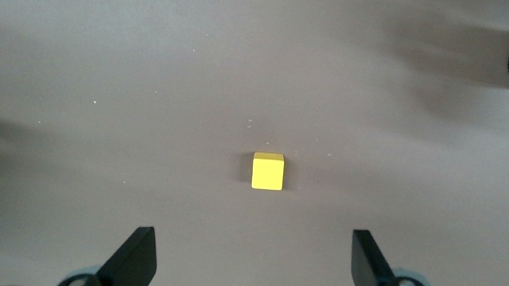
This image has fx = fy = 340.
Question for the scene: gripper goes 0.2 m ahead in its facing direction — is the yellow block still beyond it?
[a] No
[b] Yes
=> b
